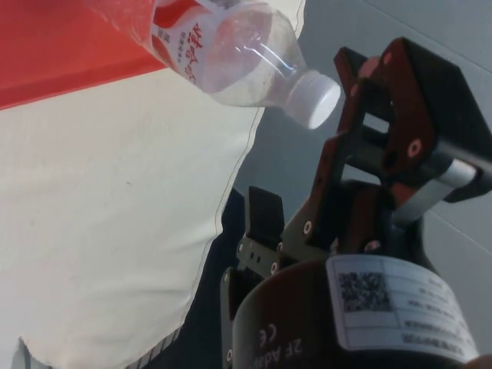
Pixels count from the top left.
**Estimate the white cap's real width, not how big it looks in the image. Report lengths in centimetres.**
2.9cm

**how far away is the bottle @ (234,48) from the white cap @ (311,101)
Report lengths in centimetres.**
5.6cm

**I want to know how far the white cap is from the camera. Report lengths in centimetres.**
27.2cm

